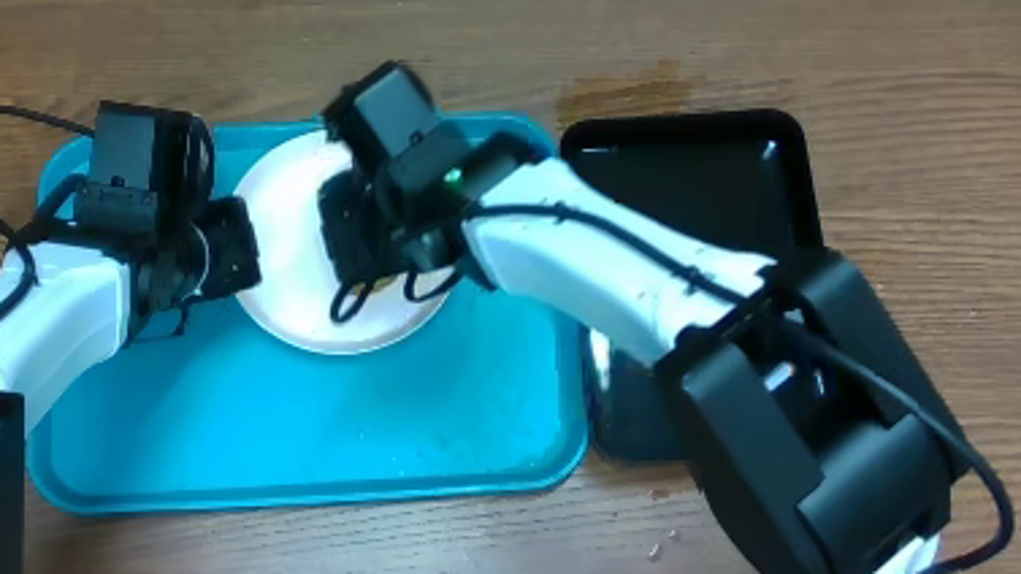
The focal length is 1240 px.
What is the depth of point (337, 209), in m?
0.84
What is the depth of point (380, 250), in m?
0.83
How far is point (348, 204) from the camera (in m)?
0.84
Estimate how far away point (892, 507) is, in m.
0.51
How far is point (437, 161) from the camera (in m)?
0.73
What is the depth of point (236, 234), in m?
0.84
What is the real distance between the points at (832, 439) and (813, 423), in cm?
1.3
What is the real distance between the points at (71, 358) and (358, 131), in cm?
23.9
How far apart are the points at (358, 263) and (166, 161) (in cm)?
16.1
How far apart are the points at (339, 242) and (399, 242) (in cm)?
5.2
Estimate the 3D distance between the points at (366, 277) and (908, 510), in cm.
40.8
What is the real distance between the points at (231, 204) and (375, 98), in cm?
16.0
